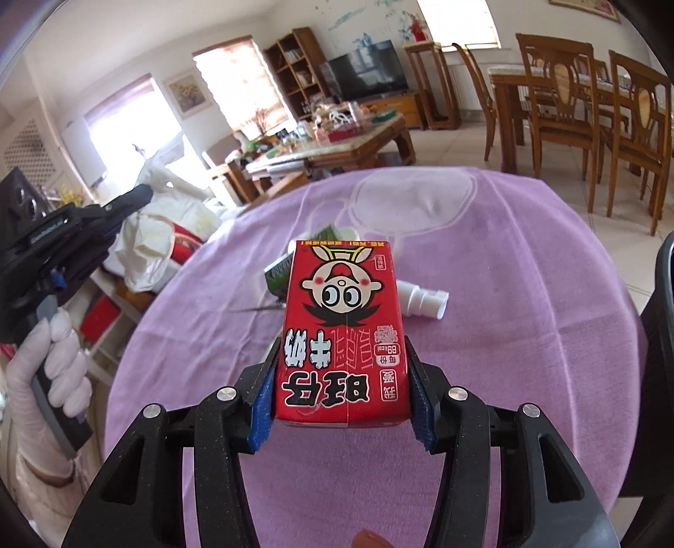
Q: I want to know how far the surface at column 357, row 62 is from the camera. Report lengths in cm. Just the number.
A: 254.5
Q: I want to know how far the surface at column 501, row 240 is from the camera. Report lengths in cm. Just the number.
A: 19.8
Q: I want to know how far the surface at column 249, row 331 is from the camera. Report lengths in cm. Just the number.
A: 24.7
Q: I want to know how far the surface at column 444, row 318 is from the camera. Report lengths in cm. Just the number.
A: 17.5
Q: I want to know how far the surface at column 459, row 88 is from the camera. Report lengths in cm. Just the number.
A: 227.2
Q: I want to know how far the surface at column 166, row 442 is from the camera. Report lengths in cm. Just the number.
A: 5.7
